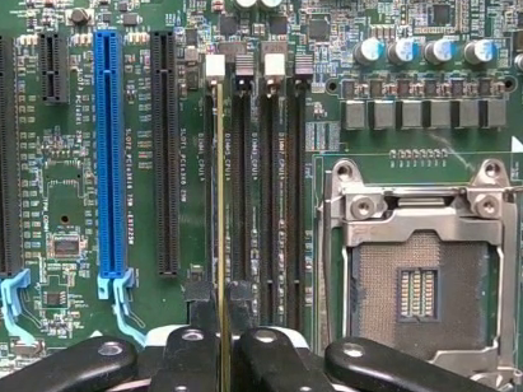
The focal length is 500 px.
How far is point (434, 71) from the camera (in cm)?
18.8
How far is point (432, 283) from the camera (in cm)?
19.1
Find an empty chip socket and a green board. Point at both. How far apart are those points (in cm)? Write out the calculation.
Empty chip socket: pixel (418, 270), depth ≈ 19.0 cm
Green board: pixel (64, 252), depth ≈ 19.5 cm
Difference across the image ≈ 13.6 cm
Depth difference = 19.5 - 19.0 = 0.5 cm
Total distance = √(difference across the image² + depth difference²) = √(13.6² + 0.5²) = 13.6 cm
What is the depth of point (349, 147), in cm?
19.0
